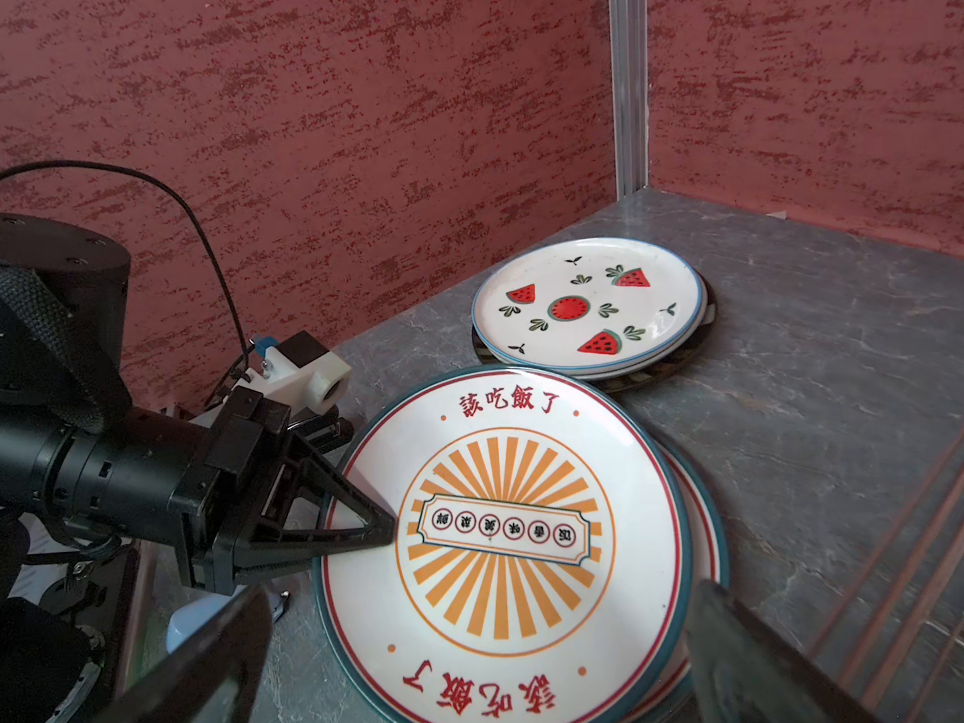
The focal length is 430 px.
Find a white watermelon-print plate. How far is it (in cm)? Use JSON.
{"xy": [587, 306], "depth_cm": 40.7}
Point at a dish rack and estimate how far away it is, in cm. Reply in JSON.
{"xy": [948, 639], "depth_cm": 19.4}
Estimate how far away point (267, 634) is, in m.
0.097
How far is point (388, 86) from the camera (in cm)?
49.1
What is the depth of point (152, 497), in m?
0.194
